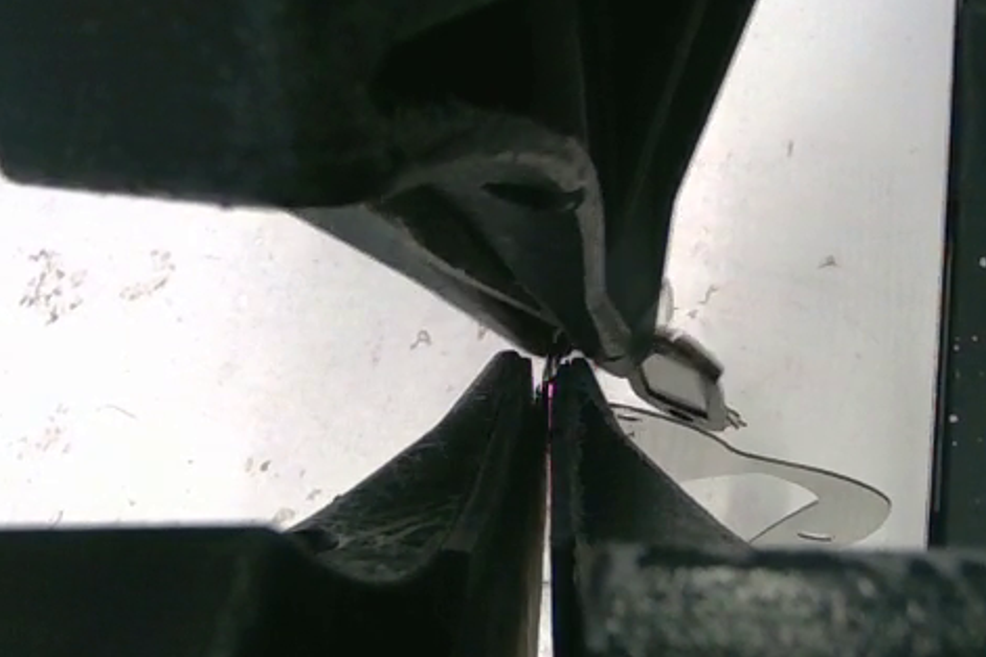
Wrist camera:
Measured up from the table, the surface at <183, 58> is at 26.7 cm.
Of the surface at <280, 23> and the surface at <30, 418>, the surface at <280, 23> is higher.
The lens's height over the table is 29.6 cm.
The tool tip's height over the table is 15.8 cm.
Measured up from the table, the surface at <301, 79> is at 26.6 cm.
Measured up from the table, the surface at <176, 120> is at 26.5 cm.
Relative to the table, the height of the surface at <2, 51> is 26.6 cm.
